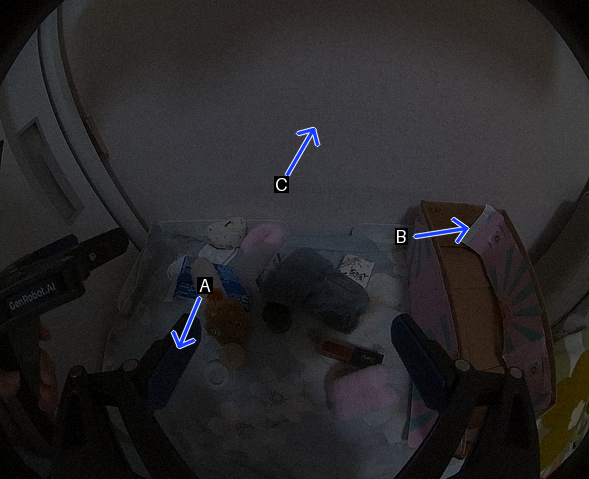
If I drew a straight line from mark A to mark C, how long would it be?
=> 24.4 cm
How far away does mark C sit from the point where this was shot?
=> 23.3 cm
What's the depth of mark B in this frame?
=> 28.2 cm
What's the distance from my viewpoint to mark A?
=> 8.0 cm
